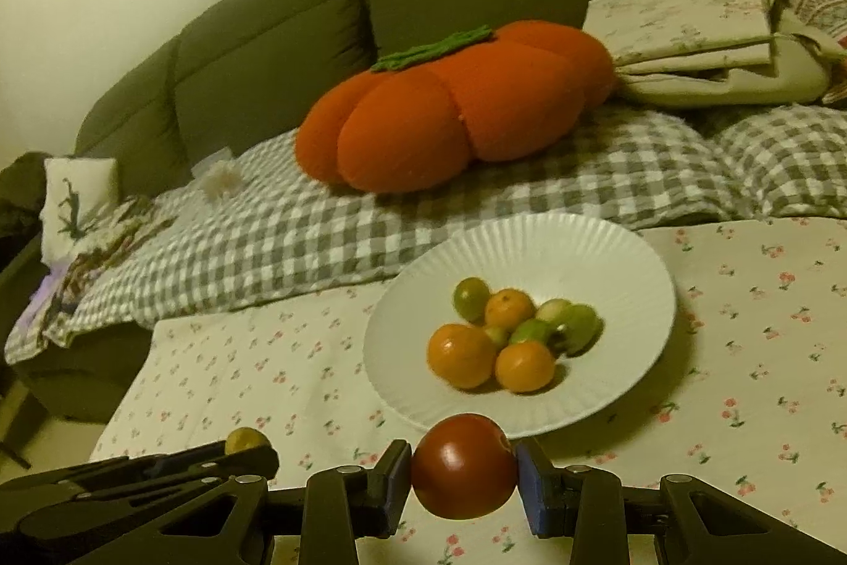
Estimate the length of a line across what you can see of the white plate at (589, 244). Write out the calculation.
Actual size ≈ 20.8 cm
Opposite edges: (371, 383), (667, 269)
Size in pixels = √((667 − 371)² + (383 − 269)²) = 317 px
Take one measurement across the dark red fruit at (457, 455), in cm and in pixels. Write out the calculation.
Actual size ≈ 3.1 cm
Opposite edges: (445, 419), (479, 517)
Size in pixels = √((479 − 445)² + (517 − 419)²) = 104 px
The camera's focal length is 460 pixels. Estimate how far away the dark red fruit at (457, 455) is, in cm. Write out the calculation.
Distance from the camera = focal length × actual size ÷ size in pixels = 460 × 3.1 ÷ 104 = 13.7 cm
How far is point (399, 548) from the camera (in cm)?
24.6
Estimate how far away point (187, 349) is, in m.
0.484
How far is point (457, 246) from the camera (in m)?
0.381
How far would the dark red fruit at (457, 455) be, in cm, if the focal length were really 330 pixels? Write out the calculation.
Distance from the camera = focal length × actual size ÷ size in pixels = 330 × 3.1 ÷ 104 = 9.8 cm
